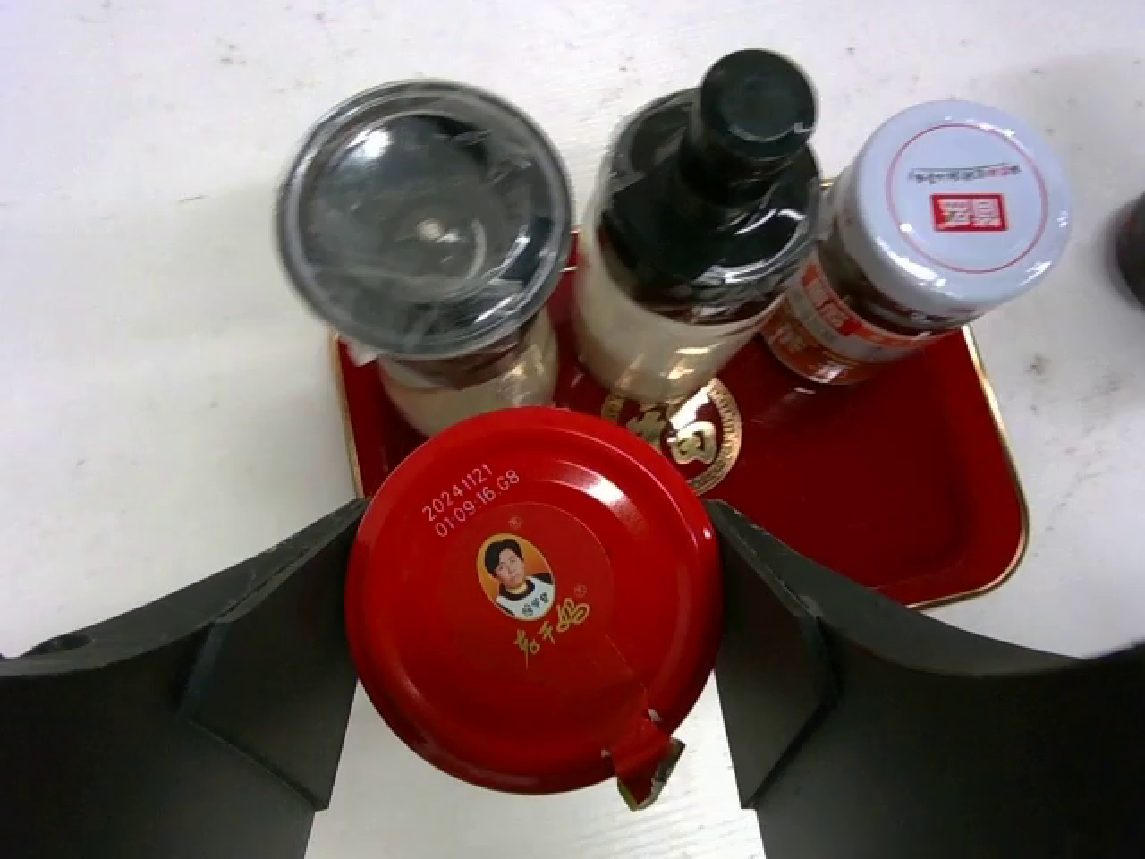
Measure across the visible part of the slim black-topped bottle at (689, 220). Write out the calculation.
True span ~ 5.4 cm
Edge pixels: (597, 189), (802, 260)
Apparent span = sqrt((802 - 597)**2 + (260 - 189)**2) = 217 px
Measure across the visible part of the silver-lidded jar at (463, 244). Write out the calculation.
True span ~ 5.9 cm
Edge pixels: (295, 289), (570, 216)
Apparent span = sqrt((570 - 295)**2 + (289 - 216)**2) = 285 px
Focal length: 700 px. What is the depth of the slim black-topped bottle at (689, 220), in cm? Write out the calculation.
Distance = focal length * true span / apparent span = 700 * 5.4 / 217 = 17.4 cm
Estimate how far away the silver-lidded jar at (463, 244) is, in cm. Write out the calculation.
Distance = focal length * true span / apparent span = 700 * 5.9 / 285 = 14.5 cm
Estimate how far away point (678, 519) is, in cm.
12.1
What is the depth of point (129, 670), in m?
0.064
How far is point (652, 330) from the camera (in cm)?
20.0
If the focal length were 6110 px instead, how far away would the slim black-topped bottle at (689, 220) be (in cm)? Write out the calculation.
Distance = focal length * true span / apparent span = 6110 * 5.4 / 217 = 152.0 cm
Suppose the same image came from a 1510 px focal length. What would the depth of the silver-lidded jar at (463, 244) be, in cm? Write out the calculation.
Distance = focal length * true span / apparent span = 1510 * 5.9 / 285 = 31.3 cm
